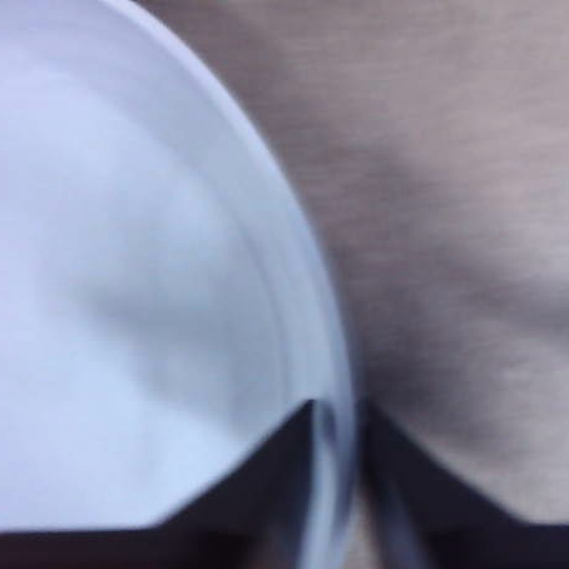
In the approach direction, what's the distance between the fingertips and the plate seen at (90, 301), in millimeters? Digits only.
49

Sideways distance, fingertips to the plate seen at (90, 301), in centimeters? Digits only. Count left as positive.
7.2

